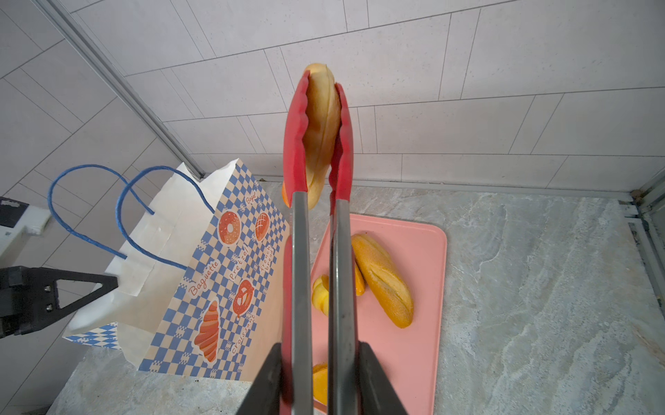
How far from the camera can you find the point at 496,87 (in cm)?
40.3

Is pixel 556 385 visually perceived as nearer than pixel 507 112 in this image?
Yes

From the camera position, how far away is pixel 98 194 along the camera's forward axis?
637 mm

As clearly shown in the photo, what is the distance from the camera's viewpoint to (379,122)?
523 mm

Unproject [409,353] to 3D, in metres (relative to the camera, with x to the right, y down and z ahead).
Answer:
(0.157, 0.212, 0.409)

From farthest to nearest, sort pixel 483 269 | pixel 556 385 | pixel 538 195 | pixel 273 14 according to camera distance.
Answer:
pixel 538 195 > pixel 483 269 > pixel 273 14 > pixel 556 385

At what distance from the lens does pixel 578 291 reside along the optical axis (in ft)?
1.302

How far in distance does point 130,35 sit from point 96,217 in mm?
438

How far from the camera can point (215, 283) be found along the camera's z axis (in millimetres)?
321

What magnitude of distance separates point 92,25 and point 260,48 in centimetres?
41.3

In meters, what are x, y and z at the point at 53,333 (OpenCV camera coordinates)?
(-0.664, 0.250, 0.579)

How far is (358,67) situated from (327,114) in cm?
41.2

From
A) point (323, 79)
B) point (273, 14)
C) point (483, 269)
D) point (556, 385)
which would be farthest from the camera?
point (483, 269)

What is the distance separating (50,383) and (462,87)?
1.121 m

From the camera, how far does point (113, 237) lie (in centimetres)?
67.9

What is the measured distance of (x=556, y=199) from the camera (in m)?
0.485

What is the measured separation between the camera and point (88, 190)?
2.031ft

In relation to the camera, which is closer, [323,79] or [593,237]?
[323,79]

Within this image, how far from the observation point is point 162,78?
600mm

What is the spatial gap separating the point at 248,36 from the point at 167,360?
52.5cm

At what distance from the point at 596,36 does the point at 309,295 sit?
523 millimetres

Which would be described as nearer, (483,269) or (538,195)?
(483,269)

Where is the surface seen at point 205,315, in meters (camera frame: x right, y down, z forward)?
(-0.150, 0.111, 0.306)
